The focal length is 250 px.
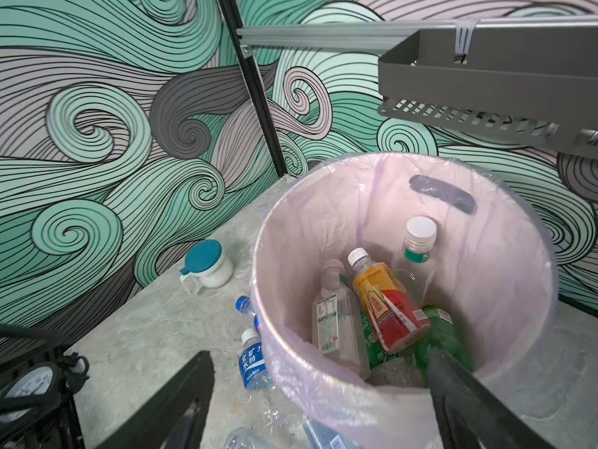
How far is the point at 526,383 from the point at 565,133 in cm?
36.3

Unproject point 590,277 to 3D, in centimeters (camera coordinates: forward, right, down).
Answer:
(39.5, 50.0, 8.5)

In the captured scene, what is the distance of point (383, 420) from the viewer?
15.5cm

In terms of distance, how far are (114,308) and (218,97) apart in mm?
593

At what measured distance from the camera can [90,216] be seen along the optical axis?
0.603 meters

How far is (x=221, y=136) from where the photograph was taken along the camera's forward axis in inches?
28.99

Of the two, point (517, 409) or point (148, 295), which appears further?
point (148, 295)

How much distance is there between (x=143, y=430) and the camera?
0.064 metres

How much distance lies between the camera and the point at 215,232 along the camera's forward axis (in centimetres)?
76.7

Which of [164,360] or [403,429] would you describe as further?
[164,360]

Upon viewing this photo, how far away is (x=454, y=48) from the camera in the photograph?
319mm

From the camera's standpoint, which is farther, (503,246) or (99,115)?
(99,115)

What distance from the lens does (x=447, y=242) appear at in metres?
0.330

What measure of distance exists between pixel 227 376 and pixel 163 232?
416 millimetres

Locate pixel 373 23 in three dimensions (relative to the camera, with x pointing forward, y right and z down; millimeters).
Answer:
(404, 123, -311)

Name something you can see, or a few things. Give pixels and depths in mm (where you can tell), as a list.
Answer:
- amber bottle [384,307]: 306 mm
- clear white-capped bottle [417,249]

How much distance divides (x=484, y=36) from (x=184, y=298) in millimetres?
720

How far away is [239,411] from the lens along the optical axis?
0.446 meters
